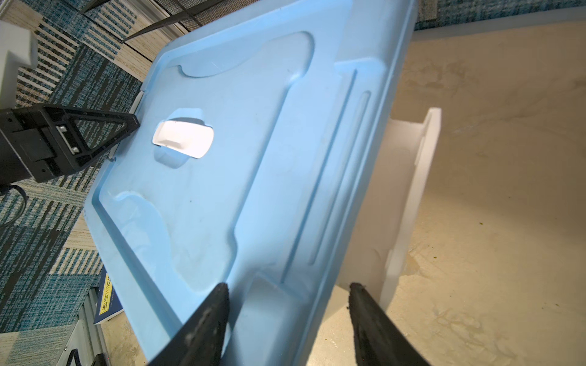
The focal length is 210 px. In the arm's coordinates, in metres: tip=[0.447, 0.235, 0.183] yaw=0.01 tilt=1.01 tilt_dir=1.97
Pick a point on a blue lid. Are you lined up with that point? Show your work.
Blue lid: pixel (285, 75)
Where the gripper would land if it went straight down: (287, 298)
Error right in the image: about 0.007 m
Error up in the image: about 0.116 m
Image right, in the arm's axes = (cos(yaw), sin(yaw)) = (cos(0.01), sin(0.01)) = (1.000, 0.010)
Image up, in the arm's axes = (-sin(yaw), cos(yaw)) = (-0.010, 1.000)
Move = error right * image right + error up * image up = 0.007 * (1.000, 0.010) + 0.116 * (-0.010, 1.000) = (0.006, 0.116) m
New position = tip + move = (0.447, 0.235) + (0.006, 0.116) = (0.453, 0.351) m
Distance to move = sqrt(0.006^2 + 0.116^2) = 0.116 m
Lined up (within 0.02 m)? 0.116 >= 0.02, so no
